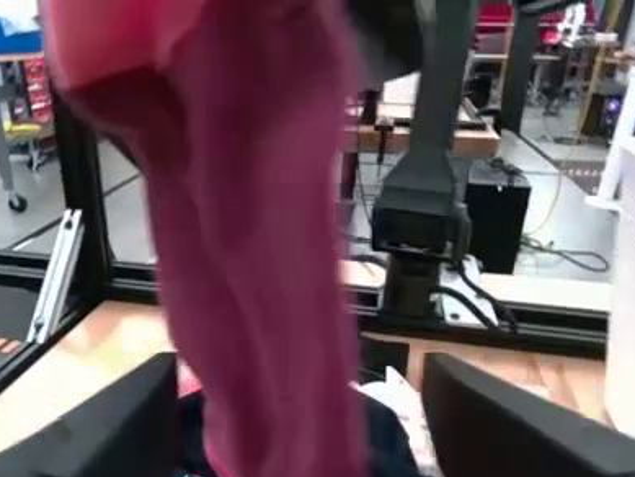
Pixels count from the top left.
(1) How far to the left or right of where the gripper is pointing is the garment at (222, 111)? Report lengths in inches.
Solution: 0.6 in to the left, more or less.
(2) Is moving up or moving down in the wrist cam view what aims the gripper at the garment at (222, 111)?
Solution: In the picture, up.
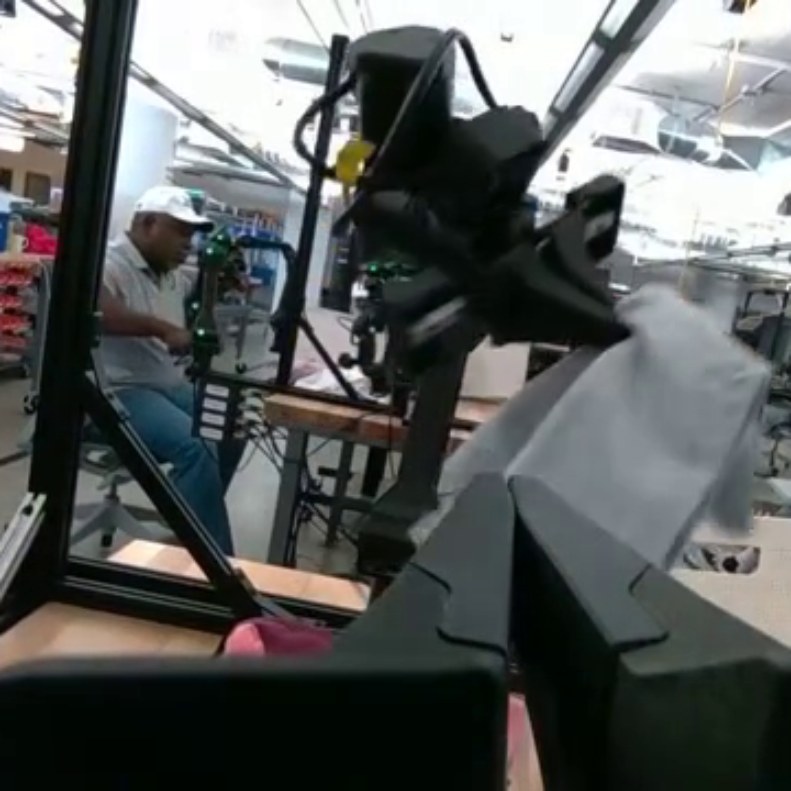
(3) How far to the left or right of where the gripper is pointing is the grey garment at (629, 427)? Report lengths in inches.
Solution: 3.3 in to the right, more or less.
